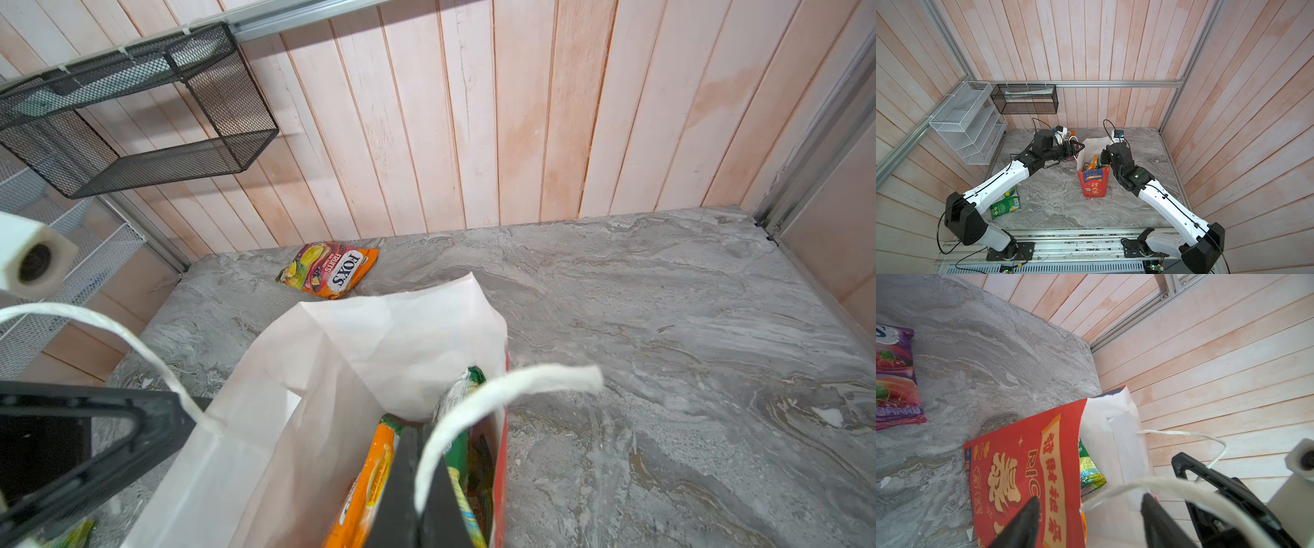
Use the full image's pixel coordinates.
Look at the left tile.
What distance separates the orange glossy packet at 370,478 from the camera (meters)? 0.186 m
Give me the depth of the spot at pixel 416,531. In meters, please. 0.061 m
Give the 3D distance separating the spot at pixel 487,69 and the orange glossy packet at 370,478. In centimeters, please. 46.0 cm
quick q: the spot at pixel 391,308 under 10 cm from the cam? nope
